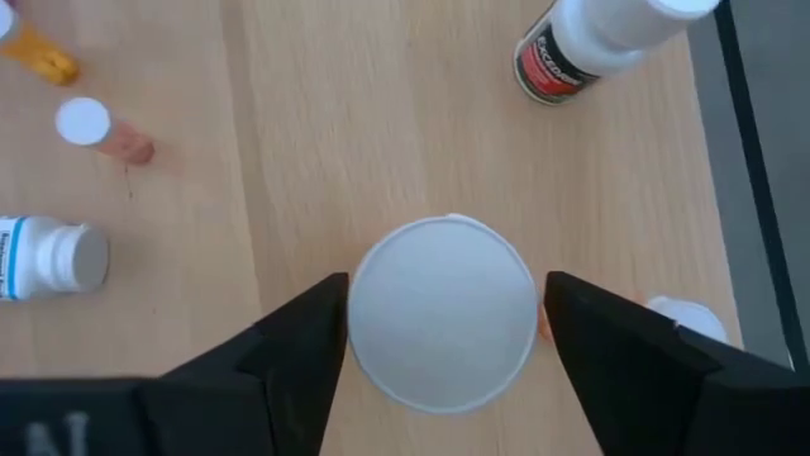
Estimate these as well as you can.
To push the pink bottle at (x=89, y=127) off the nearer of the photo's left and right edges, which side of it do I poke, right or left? Right
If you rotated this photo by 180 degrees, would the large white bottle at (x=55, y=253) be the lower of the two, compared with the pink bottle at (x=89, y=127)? No
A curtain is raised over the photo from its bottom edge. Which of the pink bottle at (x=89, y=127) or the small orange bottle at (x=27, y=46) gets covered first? The pink bottle
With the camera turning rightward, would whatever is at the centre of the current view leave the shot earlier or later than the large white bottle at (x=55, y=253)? Later
